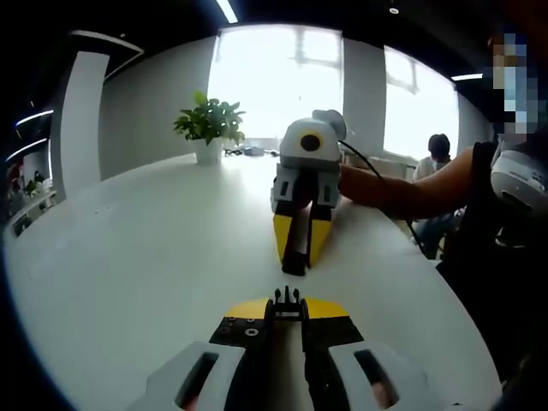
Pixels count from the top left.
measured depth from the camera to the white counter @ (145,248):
7.2 inches.
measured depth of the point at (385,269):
7.1 inches.
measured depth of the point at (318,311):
3.5 inches.
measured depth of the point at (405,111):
75.5 inches.
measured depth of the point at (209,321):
4.5 inches.
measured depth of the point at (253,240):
9.0 inches.
